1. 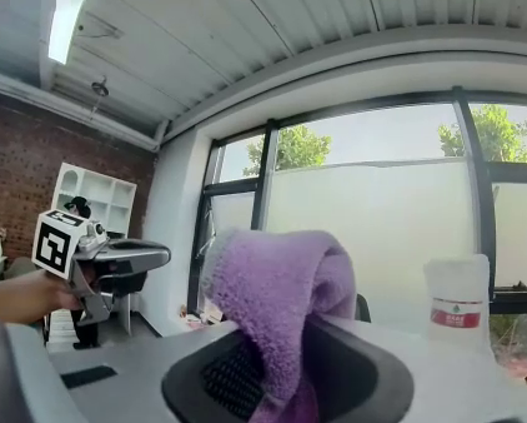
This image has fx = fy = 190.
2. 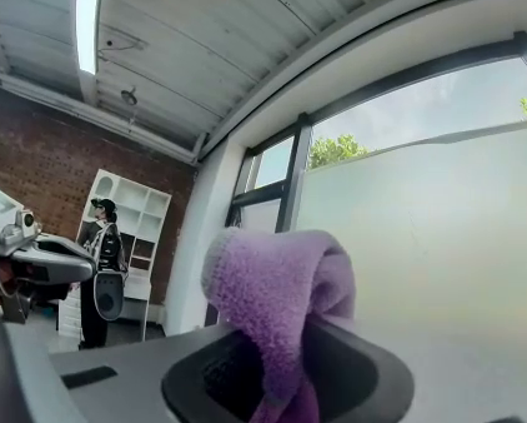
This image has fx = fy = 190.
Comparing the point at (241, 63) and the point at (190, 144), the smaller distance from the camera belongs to the point at (241, 63).
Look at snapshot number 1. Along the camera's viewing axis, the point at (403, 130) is 1.17 metres out.
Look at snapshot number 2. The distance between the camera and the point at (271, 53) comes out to 1.37 metres.
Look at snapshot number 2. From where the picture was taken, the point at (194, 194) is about 2.80 metres away.
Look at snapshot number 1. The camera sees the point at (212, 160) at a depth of 2.44 metres.
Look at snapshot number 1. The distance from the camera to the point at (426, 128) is 1.06 metres.
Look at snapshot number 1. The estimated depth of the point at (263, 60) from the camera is 1.50 metres.
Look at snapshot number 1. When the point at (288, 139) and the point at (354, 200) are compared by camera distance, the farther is the point at (288, 139).
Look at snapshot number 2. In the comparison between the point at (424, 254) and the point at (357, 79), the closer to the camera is the point at (424, 254).
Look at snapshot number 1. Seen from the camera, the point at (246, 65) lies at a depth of 1.59 metres.
